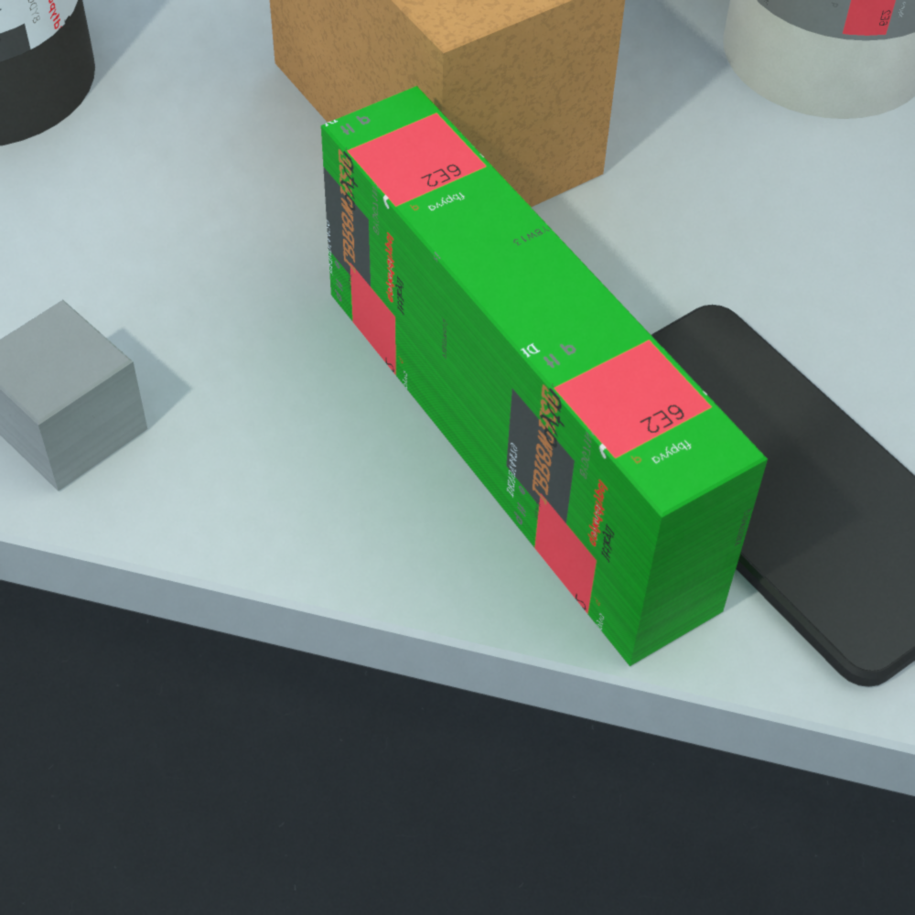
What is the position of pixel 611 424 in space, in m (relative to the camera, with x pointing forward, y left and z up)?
(0.464, -0.044, 0.009)

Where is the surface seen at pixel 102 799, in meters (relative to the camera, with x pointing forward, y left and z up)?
(1.190, 0.259, -0.249)

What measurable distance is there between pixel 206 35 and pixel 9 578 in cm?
26.1

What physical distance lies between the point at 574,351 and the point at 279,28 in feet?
0.82

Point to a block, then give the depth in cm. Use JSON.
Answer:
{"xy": [66, 394], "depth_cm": 52.4}

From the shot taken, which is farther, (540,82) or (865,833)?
(865,833)

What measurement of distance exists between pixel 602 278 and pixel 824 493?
124 mm

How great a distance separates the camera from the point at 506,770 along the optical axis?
1210 millimetres

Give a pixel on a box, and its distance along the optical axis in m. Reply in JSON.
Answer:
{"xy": [537, 375], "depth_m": 0.475}

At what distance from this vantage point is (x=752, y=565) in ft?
1.73

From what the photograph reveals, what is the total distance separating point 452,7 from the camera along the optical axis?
1.823ft

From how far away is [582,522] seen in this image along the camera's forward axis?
494mm

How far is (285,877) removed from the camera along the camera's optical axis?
115.8 cm

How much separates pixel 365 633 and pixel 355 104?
0.22m

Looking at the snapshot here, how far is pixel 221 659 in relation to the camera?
1.26 meters

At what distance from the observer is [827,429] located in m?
0.56

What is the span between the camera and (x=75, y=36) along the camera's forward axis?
0.64m

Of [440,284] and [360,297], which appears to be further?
[360,297]

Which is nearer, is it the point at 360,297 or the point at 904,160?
the point at 360,297
